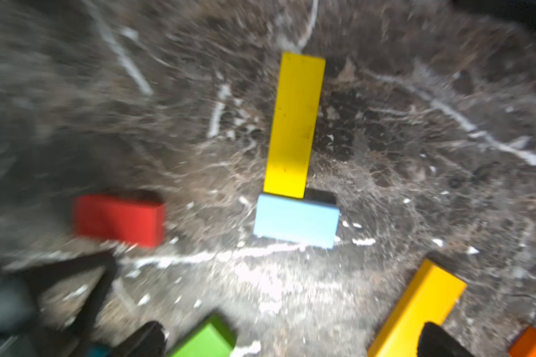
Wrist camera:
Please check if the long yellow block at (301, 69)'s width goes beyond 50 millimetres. Nope
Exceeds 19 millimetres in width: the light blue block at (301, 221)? Yep
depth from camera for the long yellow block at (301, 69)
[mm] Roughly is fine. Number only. 170
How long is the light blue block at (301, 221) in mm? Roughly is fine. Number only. 59
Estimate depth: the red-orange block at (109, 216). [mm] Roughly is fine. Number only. 188
